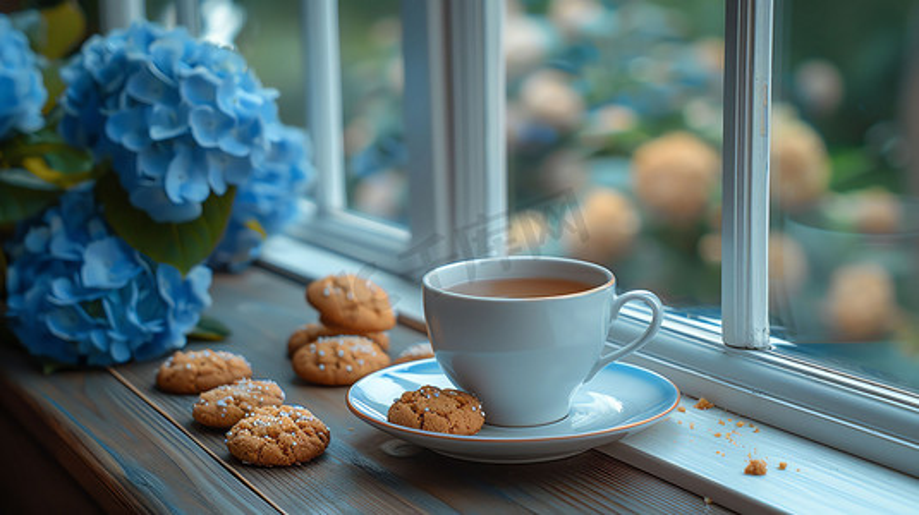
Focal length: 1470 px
Determine whether the oatmeal cookie at (279, 436) is positioned at a distance of less than 30 centimeters from the camera. True or false?
False

Could you figure out which of the white saucer and the green leaf at (165, 234) is farther away?
green leaf

is the camera less than 100 centimeters away from the blue hydrangea flower at (167, 115)
True or false?
True

